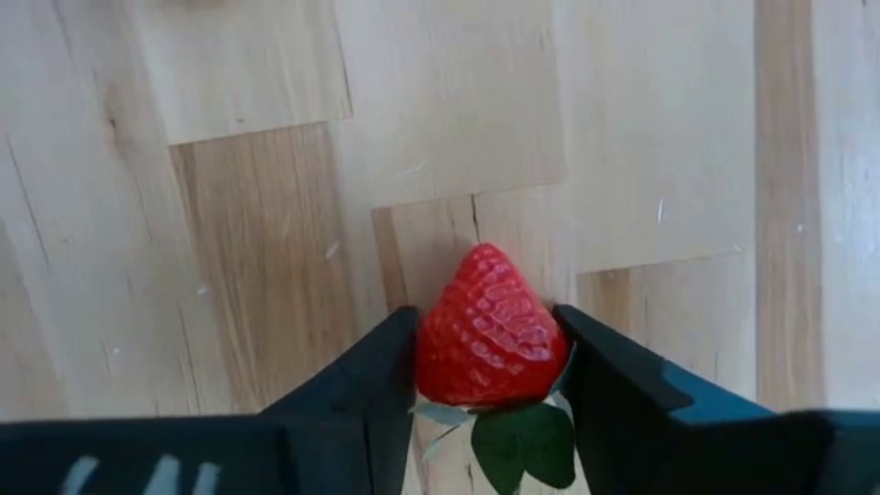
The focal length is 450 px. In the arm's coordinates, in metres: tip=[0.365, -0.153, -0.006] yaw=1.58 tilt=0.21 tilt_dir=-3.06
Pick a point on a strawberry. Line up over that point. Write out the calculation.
Strawberry: at (491, 337)
Going straight down, the gripper lands at: (489, 325)
Gap right in the picture ≈ -0.001 m
Gap up in the picture ≈ 0.005 m (measured in the arm's xy plane; from this camera angle, the point appears below the landing spot)
Picture right, in the arm's axes = (cos(yaw), sin(yaw)) = (cos(1.58), sin(1.58)) = (-0.009, 1.000)
Picture up, in the arm's axes = (-sin(yaw), cos(yaw)) = (-1.000, -0.009)
Move = gap right · picture right + gap up · picture up = -0.001 · (-0.009, 1.000) + 0.005 · (-1.000, -0.009) = (-0.005, -0.001) m
Goal = tip + move = (0.365, -0.153) + (-0.005, -0.001) = (0.360, -0.154) m
Distance to move = √((-0.005)² + (-0.001)²) = 0.005 m
Lined up before the move (within 0.02 m)? 0.005 < 0.02, so yes
